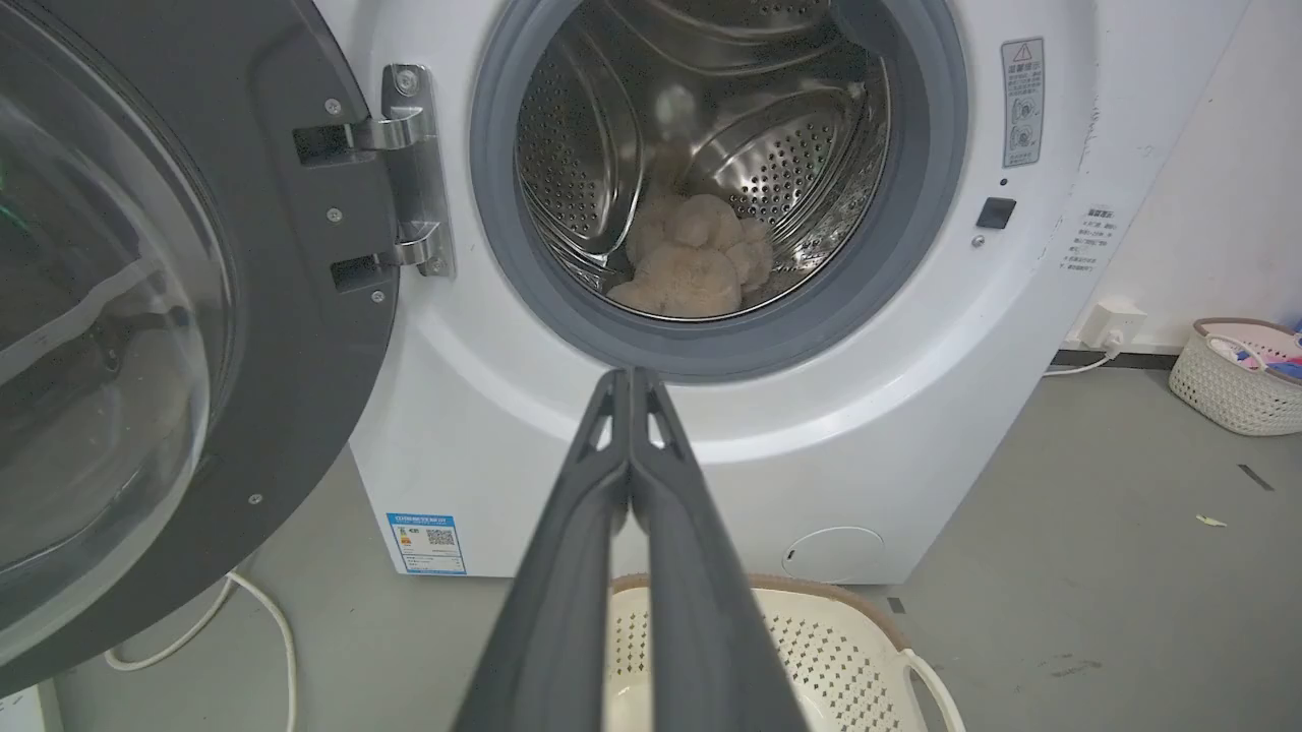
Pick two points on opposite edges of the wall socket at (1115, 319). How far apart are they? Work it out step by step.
Physical size ~ 11.8 cm
Edge pixels: (1099, 347), (1127, 299)
Size in the image = sqrt((1127 - 1099)**2 + (347 - 299)**2) = 56 px
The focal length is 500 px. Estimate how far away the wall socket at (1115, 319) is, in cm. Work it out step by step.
Distance from the camera = focal length * physical size / size in the image = 500 * 11.8 / 56 = 105.4 cm
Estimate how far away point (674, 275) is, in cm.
62.0
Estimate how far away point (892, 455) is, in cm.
46.4
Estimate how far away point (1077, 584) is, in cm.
63.8
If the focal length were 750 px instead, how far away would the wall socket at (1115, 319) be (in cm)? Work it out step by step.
Distance from the camera = focal length * physical size / size in the image = 750 * 11.8 / 56 = 158.0 cm
